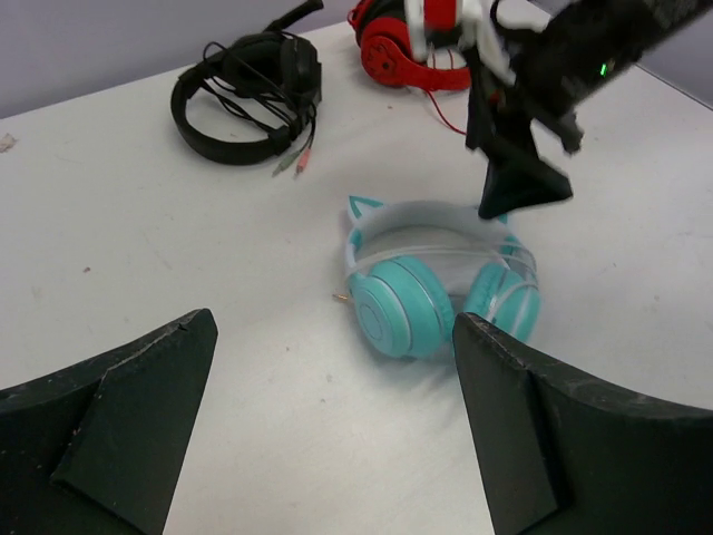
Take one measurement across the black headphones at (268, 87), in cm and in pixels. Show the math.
Physical size ≈ 18.2 cm
Endpoints: (178, 128), (320, 65)
Size in pixels = √((320 − 178)² + (128 − 65)²) = 155 px
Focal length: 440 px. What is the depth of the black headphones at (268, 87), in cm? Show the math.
Depth = focal length × physical size ÷ size in pixels = 440 × 18.2 ÷ 155 = 51.7 cm
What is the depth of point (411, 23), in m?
0.265
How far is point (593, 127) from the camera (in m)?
0.567
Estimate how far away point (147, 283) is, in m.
0.413
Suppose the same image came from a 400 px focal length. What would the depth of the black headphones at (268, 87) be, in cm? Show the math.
Depth = focal length × physical size ÷ size in pixels = 400 × 18.2 ÷ 155 = 47.0 cm
